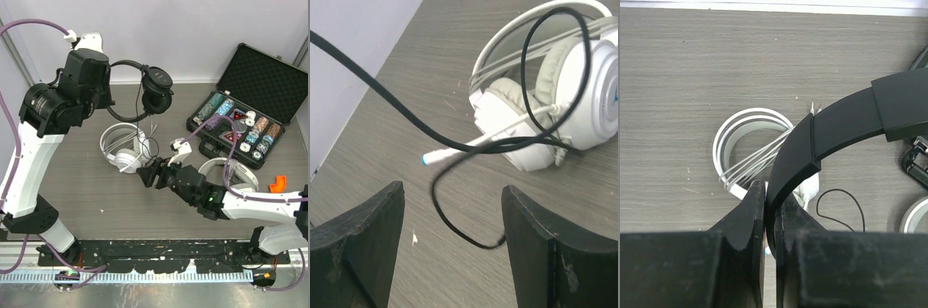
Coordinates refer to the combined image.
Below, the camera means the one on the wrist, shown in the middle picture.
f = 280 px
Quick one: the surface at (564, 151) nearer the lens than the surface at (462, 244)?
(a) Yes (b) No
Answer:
a
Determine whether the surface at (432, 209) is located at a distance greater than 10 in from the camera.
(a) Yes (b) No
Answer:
a
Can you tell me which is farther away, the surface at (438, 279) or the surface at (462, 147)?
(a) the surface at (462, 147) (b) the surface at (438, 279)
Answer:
b
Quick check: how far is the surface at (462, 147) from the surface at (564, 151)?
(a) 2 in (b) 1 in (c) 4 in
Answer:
c
